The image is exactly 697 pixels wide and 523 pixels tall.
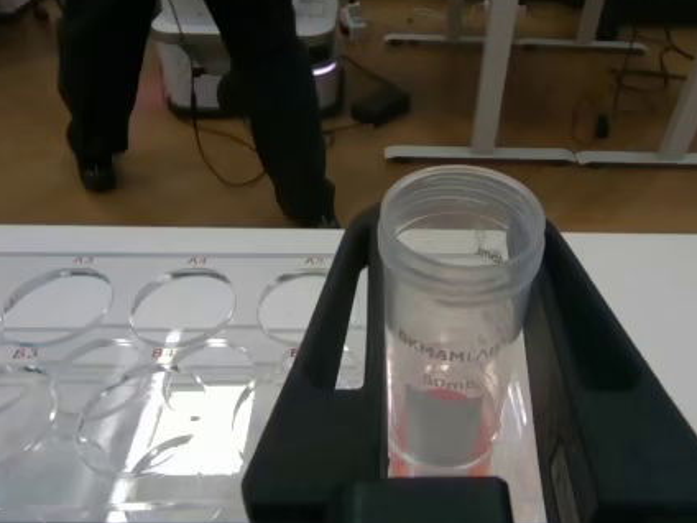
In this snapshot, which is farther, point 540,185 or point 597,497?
point 540,185

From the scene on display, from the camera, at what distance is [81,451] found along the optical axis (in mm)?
194

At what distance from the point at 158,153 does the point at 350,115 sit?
631mm

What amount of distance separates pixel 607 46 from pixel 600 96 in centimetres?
50.8

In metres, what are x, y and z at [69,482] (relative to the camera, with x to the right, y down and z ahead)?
(-0.092, 0.073, 0.188)

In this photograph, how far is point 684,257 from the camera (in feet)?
0.845

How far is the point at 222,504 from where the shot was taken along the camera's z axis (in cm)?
18.1

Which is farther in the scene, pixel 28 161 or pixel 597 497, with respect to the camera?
pixel 28 161

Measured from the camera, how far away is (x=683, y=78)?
2033 mm

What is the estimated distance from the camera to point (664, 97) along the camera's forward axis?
1915 millimetres

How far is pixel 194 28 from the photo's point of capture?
1.661 m

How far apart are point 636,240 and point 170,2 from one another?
171.7 cm

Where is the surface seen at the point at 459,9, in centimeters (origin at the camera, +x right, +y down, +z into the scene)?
(47.5, -107.8, 219.3)

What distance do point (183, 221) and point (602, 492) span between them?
144.6cm

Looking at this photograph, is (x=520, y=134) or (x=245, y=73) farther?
(x=520, y=134)

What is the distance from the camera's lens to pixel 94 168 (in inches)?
59.34

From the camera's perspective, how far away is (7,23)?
2.515 m
